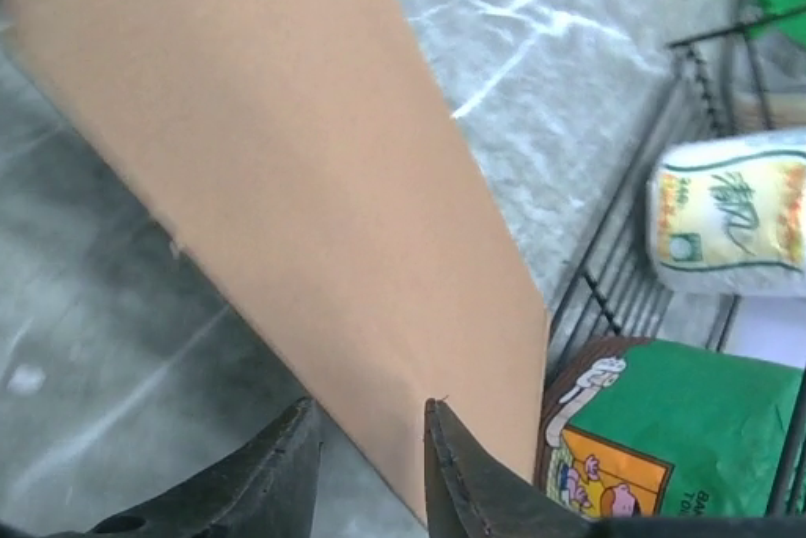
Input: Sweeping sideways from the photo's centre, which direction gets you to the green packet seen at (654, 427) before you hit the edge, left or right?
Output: right
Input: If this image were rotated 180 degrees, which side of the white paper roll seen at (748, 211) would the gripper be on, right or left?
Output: right
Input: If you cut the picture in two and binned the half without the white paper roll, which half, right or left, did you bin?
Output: left
